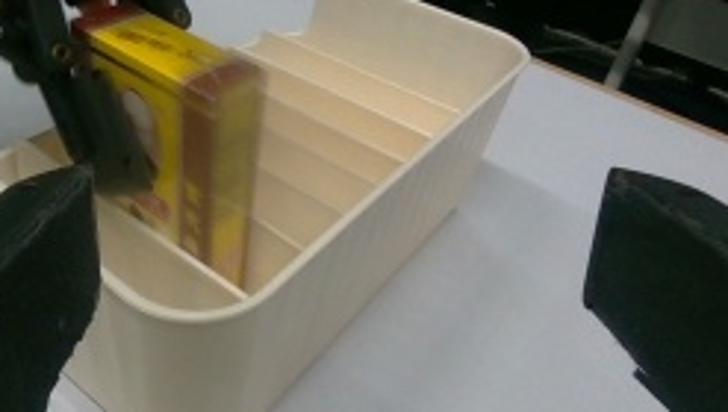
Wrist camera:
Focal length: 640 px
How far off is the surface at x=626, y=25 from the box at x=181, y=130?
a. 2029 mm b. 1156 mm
a. 2029 mm
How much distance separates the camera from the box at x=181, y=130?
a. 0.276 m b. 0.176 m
b. 0.176 m
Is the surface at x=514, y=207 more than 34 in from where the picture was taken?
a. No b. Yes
a. No
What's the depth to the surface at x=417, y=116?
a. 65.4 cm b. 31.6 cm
b. 31.6 cm
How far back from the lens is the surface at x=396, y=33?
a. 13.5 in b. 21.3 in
a. 13.5 in
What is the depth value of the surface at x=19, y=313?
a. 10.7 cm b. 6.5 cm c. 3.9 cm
b. 6.5 cm
